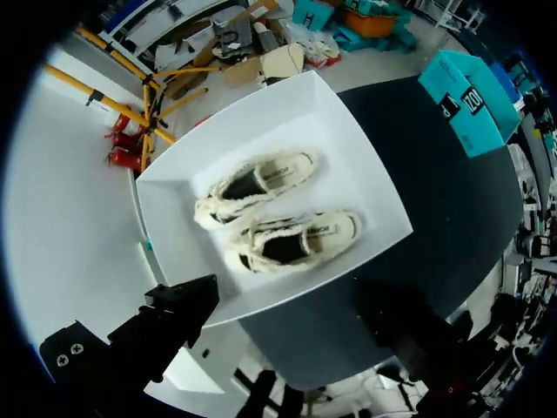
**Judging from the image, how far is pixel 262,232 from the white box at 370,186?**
It comes to 20.0 cm.

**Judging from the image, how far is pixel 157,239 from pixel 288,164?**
It comes to 28.6 cm.

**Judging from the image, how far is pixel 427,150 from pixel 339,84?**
It comes to 117.4 cm.

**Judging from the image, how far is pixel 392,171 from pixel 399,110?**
It comes to 18.0 cm.

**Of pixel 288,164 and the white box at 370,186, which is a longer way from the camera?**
That would be pixel 288,164.

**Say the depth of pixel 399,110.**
Pixel 399,110 sits about 34.2 cm away.

